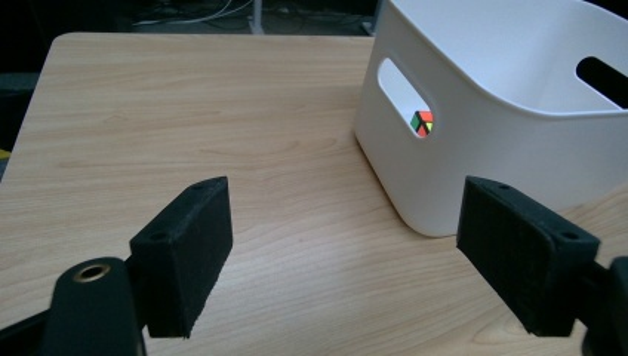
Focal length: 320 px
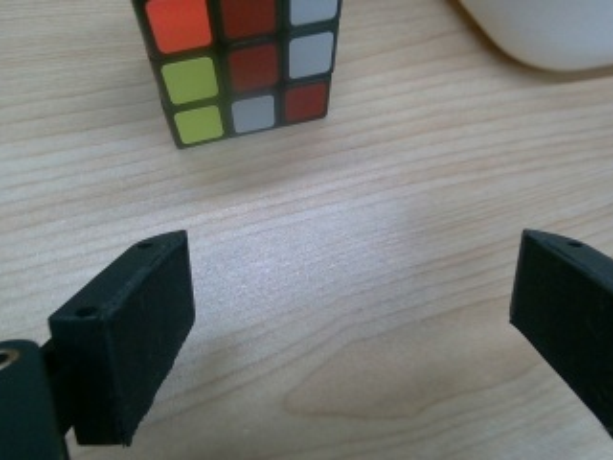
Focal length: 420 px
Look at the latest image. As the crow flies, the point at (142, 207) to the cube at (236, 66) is 5cm.
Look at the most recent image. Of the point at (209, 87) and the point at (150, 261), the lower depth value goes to the point at (150, 261).
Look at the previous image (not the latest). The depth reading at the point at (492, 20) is 33cm.
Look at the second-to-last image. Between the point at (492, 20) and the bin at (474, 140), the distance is 21cm.
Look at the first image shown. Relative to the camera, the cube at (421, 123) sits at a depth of 30cm.
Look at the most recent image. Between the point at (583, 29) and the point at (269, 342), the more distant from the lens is the point at (583, 29).
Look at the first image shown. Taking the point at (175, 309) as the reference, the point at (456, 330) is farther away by 17cm.
